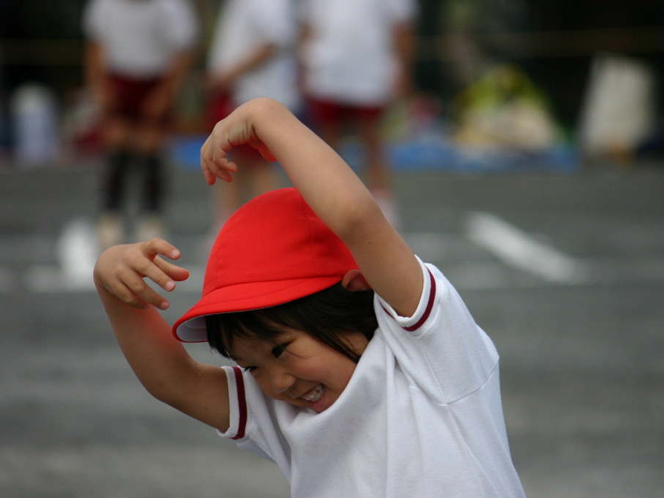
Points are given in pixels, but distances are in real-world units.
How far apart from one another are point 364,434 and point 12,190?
1584 cm

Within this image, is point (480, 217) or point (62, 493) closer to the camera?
point (62, 493)

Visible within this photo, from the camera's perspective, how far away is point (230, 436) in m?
3.67

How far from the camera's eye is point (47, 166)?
856 inches

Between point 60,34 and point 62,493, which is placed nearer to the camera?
point 62,493

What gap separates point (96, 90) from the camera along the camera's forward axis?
46.4 ft

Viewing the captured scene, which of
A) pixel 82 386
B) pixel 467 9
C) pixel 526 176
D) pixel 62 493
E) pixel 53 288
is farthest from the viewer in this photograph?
pixel 467 9

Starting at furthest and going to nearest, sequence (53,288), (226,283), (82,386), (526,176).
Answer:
(526,176) > (53,288) > (82,386) > (226,283)

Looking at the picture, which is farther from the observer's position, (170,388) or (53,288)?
(53,288)

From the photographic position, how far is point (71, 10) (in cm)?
2534

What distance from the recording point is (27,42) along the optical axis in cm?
2526

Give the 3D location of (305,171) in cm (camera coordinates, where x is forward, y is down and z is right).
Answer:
(309, -12, -4)

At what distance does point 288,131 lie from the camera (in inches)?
125

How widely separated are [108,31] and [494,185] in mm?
6906

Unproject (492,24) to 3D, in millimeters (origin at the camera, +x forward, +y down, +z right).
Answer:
(24633, -2764, 1977)

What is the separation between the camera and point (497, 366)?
11.2 feet

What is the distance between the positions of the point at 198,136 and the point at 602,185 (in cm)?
642

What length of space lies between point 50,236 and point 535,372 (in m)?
6.61

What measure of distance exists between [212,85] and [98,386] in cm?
512

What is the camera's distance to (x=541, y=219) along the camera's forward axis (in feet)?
50.8

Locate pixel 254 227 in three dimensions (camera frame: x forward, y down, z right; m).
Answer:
(3.27, -0.04, -0.13)

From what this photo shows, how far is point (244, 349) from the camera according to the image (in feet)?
10.9

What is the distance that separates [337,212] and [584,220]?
1250 centimetres
